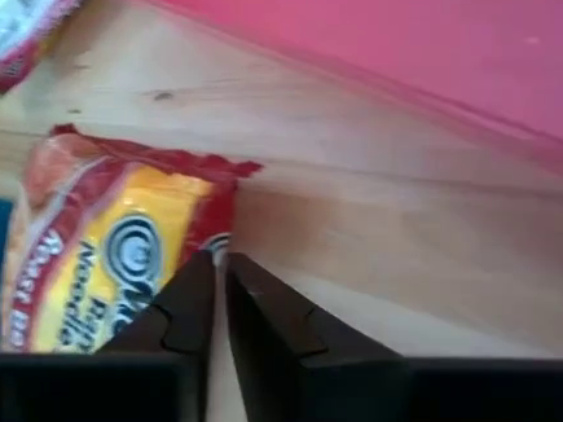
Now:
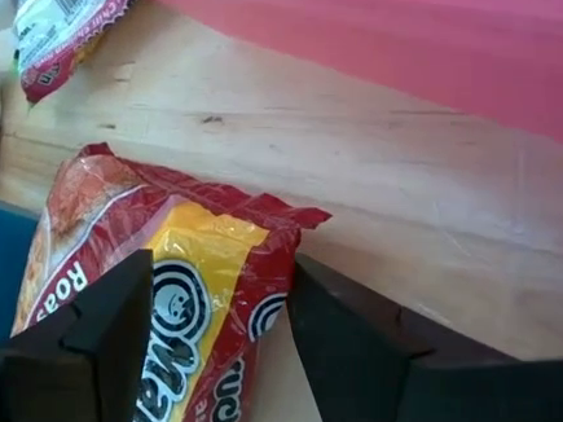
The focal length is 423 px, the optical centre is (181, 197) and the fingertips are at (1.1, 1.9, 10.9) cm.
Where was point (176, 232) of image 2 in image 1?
[136, 192]
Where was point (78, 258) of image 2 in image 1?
[53, 225]
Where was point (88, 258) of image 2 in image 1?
[62, 224]
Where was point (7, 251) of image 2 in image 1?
out of view
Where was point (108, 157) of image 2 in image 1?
[74, 135]
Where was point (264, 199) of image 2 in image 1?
[210, 159]
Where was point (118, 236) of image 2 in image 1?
[87, 201]
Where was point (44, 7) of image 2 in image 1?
[4, 2]
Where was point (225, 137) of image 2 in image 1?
[176, 111]
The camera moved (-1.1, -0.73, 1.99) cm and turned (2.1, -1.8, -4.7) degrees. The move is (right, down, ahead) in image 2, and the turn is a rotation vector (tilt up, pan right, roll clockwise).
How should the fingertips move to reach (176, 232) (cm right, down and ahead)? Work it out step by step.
In image 1: (136, 192)
Lens distortion: small
Corrected for the turn = (136, 192) rotated by (-2.1, 1.8, 4.7) degrees = (149, 204)
Shift in y = 204 - 232 = -28 px
Pixels from centre = 204 - 197 = 7 px
Depth = (focal length * move down - pixels from centre * move ahead) / shift = (423 * (-0.73) - 7 * 1.99) / (-28) = (-308.79 - 13.93) / (-28) = -322.72 / (-28) = 11.5 cm
Right of the camera = (x - centre x) * depth / focal length = (176 - 181) * 11.5 / 423 = -0.1 cm
Down from the camera = (y - centre y) * depth / focal length = (232 - 197) * 11.5 / 423 = 1.0 cm
From the fingertips = (right, down, depth) - fingertips = (-0.1, 1.0, 11.5) - (1.1, 1.9, 10.9) = (-1.2, -0.9, 0.6) cm
Between the fingers? maybe
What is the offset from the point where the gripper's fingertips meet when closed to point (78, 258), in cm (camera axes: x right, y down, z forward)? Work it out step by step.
In image 1: (53, 225)
Lens distortion: small
Corrected for the turn = (53, 225) rotated by (-2.1, 1.8, 4.7) degrees = (65, 230)
Shift in y = 230 - 258 = -28 px
Pixels from centre = 230 - 197 = 33 px
Depth = (focal length * move down - pixels from centre * move ahead) / shift = (423 * (-0.73) - 33 * 1.99) / (-28) = (-308.79 - 65.67) / (-28) = -374.46 / (-28) = 13.4 cm
Right of the camera = (x - centre x) * depth / focal length = (78 - 181) * 13.4 / 423 = -3.3 cm
Down from the camera = (y - centre y) * depth / focal length = (258 - 197) * 13.4 / 423 = 1.9 cm
From the fingertips = (right, down, depth) - fingertips = (-3.3, 1.9, 13.4) - (1.1, 1.9, 10.9) = (-4.4, 0.0, 2.5) cm
Between the fingers? no
